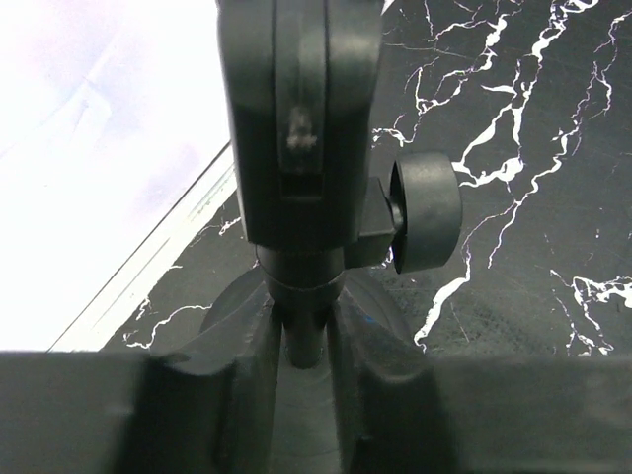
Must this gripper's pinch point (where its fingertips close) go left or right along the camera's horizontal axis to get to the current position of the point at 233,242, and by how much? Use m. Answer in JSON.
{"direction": "left", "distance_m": 0.045}

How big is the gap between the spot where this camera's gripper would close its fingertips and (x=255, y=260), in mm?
94

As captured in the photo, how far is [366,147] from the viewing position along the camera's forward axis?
6.7 cm

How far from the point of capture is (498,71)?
27.7 centimetres

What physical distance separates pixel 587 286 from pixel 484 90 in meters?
0.15

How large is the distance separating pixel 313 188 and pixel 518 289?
0.650ft

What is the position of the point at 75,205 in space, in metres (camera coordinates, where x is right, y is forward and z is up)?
(-0.135, 0.222, 0.020)

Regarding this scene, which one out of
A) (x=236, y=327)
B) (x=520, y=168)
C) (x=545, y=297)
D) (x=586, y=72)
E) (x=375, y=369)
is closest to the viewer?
(x=375, y=369)

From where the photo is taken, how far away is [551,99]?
26.7cm

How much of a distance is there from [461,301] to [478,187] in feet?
0.25

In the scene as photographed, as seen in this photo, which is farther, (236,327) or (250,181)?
(236,327)

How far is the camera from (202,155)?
0.27 meters

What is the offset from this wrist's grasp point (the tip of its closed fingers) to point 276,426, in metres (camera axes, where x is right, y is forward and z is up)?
(-0.014, 0.039, -0.073)

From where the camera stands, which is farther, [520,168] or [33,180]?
[520,168]

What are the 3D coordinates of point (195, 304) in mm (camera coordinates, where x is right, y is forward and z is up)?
(-68, 231, -38)

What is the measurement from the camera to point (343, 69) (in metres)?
0.06

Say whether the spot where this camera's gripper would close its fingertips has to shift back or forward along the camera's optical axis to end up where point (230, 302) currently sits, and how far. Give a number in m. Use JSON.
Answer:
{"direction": "forward", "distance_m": 0.072}

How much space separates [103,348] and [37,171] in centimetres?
10.4

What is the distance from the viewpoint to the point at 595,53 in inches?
10.93

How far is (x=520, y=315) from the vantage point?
0.716 feet

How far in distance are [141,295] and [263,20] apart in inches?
8.49

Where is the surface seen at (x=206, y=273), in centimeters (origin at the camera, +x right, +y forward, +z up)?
(-6.2, 23.7, -2.0)

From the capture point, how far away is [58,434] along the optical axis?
29 mm

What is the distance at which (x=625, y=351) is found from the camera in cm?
20.9

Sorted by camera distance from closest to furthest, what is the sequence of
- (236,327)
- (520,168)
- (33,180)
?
(236,327)
(33,180)
(520,168)

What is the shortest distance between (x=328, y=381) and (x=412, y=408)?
15.4cm

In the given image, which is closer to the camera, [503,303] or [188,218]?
[503,303]
